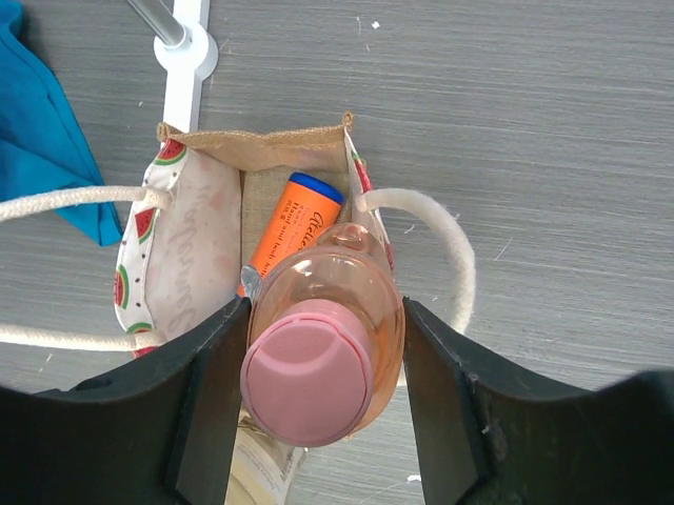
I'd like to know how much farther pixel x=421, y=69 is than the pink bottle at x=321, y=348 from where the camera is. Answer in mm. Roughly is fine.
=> Pixel x=421, y=69 is 306 mm farther back.
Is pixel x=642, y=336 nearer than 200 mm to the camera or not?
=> nope
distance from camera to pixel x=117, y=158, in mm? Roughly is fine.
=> Approximately 445 mm.
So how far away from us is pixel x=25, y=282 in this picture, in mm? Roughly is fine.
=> Roughly 456 mm.
